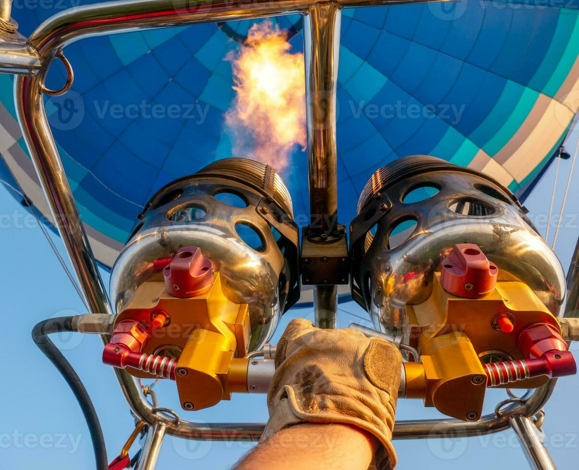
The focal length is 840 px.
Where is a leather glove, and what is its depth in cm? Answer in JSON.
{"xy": [336, 383], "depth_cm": 74.0}
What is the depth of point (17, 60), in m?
0.903
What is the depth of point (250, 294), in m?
0.961
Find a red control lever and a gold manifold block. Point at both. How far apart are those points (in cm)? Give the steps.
Red control lever: pixel (531, 368), depth ≈ 81.4 cm
Gold manifold block: pixel (467, 343), depth ≈ 83.9 cm
Offset in the image plane ≈ 6.0 cm
Depth offset = 83.9 − 81.4 = 2.5 cm
Straight-line distance = √(offset in the image plane² + depth offset²) = √(6.0² + 2.5²) = 6.5 cm
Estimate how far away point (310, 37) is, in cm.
94.0
